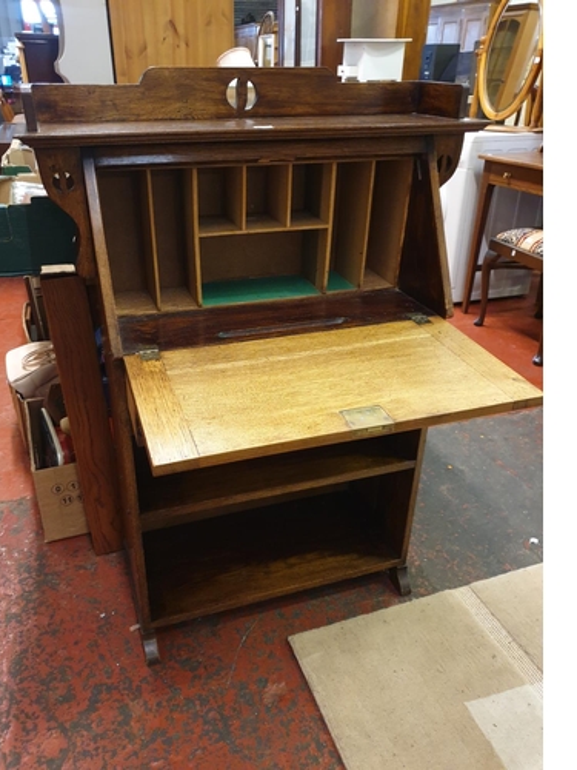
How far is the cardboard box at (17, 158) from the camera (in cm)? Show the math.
Opposite edges: (0, 163), (37, 163)
True size ≈ 21.8 cm
Size in the image = 37 − 0 = 37 px
Focal length ≈ 590 px
Distance from the camera = focal length × true size / size in the image = 590 × 21.8 / 37 = 347.6 cm
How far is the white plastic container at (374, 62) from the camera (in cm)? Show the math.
Opposite edges: (337, 40), (412, 40)
True size ≈ 32.5 cm
Size in the image = 412 − 337 = 75 px
Distance from the camera = focal length × true size / size in the image = 590 × 32.5 / 75 = 255.7 cm
